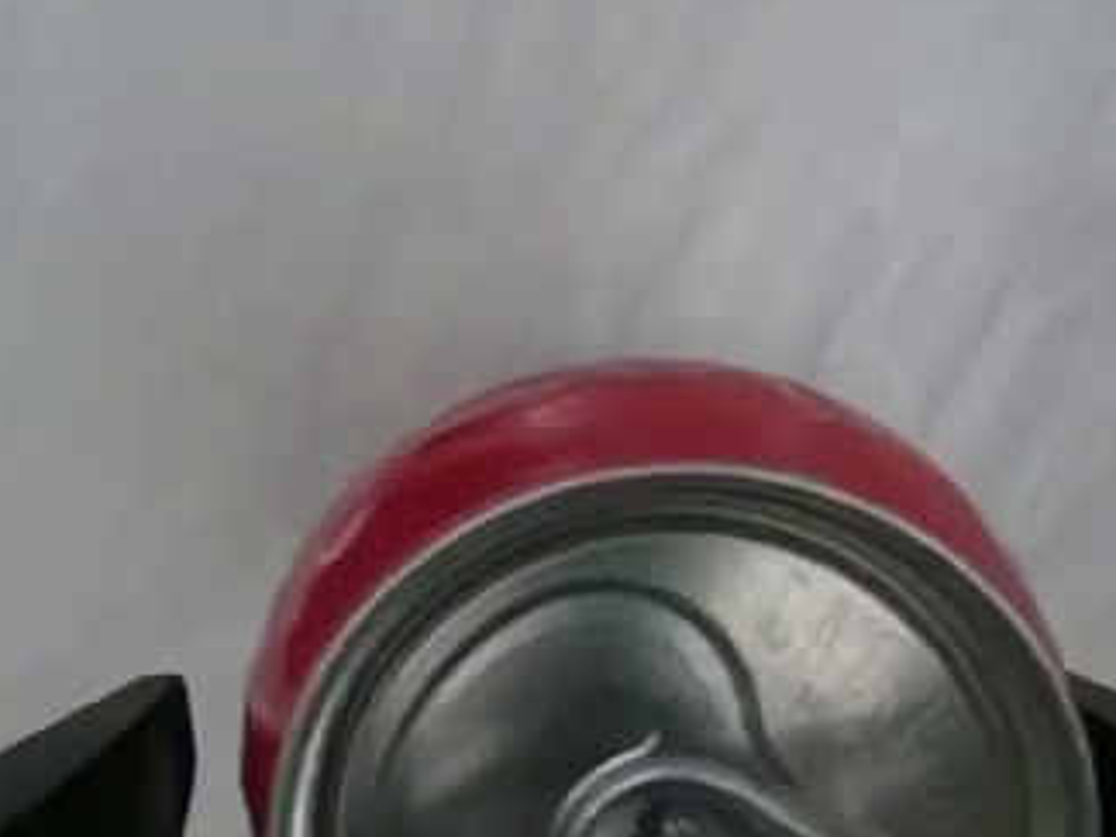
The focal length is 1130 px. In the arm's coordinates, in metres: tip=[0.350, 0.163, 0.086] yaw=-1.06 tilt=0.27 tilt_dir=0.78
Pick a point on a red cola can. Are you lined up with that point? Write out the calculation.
Red cola can: at (666, 762)
Where the gripper would land: (581, 738)
Gap right in the image ≈ 0.005 m
Gap up in the image ≈ 0.006 m, ignoring height (the point only appears below the landing spot because of the viewpoint)
Image right, in the arm's axes = (cos(yaw), sin(yaw)) = (cos(-1.06), sin(-1.06)) = (0.489, -0.872)
Image up, in the arm's axes = (-sin(yaw), cos(yaw)) = (0.872, 0.489)
Move = gap right * image right + gap up * image up = 0.005 * (0.489, -0.872) + 0.006 * (0.872, 0.489) = (0.008, -0.001) m
Goal = tip + move = (0.350, 0.163) + (0.008, -0.001) = (0.358, 0.162) m
Distance to move = sqrt(0.008^2 + (-0.001)^2) = 0.008 m
Lined up (within 0.02 m)? 0.008 < 0.02, so yes
